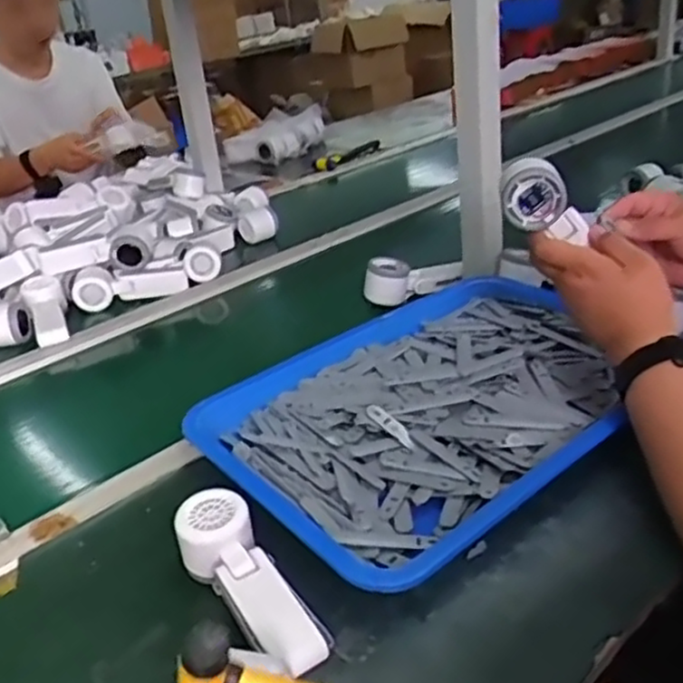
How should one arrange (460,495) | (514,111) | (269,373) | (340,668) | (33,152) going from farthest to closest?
(514,111)
(33,152)
(269,373)
(460,495)
(340,668)

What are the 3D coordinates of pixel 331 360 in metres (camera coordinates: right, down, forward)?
(-0.011, 0.021, 0.817)

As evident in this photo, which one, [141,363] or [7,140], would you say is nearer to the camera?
[141,363]

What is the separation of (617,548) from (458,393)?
0.723 feet

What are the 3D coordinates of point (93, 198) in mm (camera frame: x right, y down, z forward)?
(-421, -242, 1226)

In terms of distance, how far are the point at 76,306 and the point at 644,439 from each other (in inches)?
32.68

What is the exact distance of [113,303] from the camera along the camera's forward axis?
1.113m

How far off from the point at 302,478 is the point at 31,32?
1.572 metres

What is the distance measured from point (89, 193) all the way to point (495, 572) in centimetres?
97.5

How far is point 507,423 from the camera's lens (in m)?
0.692

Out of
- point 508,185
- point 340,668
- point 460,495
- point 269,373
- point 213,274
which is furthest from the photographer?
point 213,274

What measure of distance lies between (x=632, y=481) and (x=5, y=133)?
1.726m

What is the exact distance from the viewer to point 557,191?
2.180 feet

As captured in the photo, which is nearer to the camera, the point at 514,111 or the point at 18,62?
the point at 18,62

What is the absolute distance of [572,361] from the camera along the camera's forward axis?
2.607 feet

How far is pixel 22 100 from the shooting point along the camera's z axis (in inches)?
70.73

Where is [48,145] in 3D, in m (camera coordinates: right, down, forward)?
(-0.690, -0.462, 1.701)

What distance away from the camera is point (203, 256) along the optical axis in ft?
3.709

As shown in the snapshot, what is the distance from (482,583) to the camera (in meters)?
0.552

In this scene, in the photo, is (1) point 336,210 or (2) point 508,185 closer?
(2) point 508,185

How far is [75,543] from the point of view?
2.091 feet

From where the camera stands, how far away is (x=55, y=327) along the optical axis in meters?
0.988

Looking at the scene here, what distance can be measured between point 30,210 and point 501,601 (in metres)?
1.022
